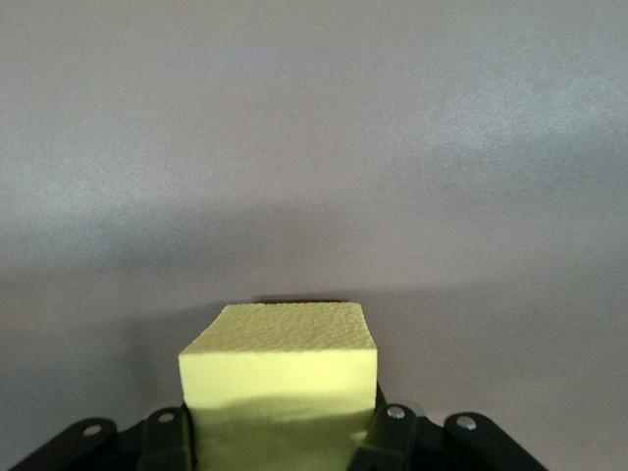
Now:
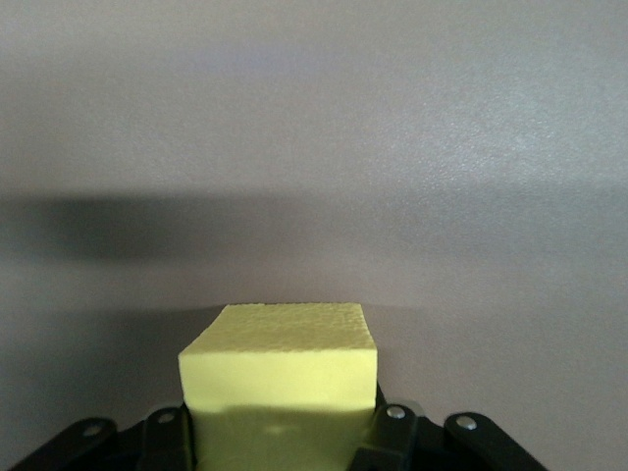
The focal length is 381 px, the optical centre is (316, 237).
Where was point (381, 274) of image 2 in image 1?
[368, 312]
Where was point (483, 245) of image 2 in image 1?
[458, 275]
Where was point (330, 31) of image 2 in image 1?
[289, 105]
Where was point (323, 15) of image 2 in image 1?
[280, 91]
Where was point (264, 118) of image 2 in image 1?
[242, 189]
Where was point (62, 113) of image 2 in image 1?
[68, 210]
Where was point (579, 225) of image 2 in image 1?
[545, 244]
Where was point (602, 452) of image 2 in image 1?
[602, 449]
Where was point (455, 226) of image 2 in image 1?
[429, 260]
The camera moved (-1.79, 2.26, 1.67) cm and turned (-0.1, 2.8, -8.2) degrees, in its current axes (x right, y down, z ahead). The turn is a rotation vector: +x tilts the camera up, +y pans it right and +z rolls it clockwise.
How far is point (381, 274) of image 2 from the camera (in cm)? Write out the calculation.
Same point in image 1: (368, 312)
Lens distortion: small
Corrected for the turn = (368, 312) rotated by (0.1, -2.8, 8.2) degrees = (338, 316)
Disparity in x = 338 − 381 = -43 px
Pixels from centre = 338 − 316 = 22 px
Depth = (focal length × move right − pixels from centre × move ahead) ÷ disparity = (381 × (-1.79) − 22 × 1.67) ÷ (-43) = (-681.99 − 36.74) ÷ (-43) = -718.73 ÷ (-43) = 16.7 cm
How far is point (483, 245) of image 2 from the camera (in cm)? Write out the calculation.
Same point in image 1: (458, 275)
Lens distortion: small
Corrected for the turn = (458, 275) rotated by (0.1, -2.8, 8.2) degrees = (431, 292)
Disparity in x = 431 − 483 = -52 px
Pixels from centre = 431 − 316 = 115 px
Depth = (focal length × move right − pixels from centre × move ahead) ÷ disparity = (381 × (-1.79) − 115 × 1.67) ÷ (-52) = (-681.99 − 192.05) ÷ (-52) = -874.04 ÷ (-52) = 16.8 cm
